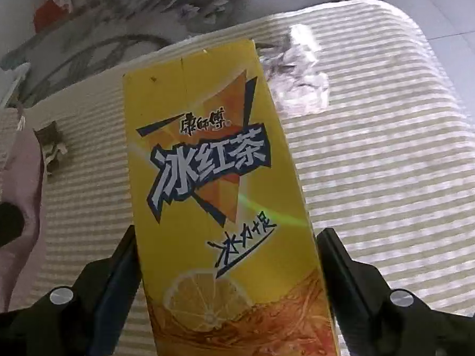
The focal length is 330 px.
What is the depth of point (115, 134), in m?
0.352
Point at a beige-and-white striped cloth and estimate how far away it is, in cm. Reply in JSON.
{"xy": [395, 170], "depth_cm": 21.9}
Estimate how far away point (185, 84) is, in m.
0.117
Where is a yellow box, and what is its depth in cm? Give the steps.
Position in the image: (228, 255)
Opposite edges: (138, 253), (307, 215)
Apparent size = √((307 - 138)² + (253 - 215)²) = 173 px
Actual size ≈ 5.4 cm
Distance = focal length × actual size / apparent size = 330 × 5.4 / 173 = 10.3 cm
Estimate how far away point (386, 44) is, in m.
0.284
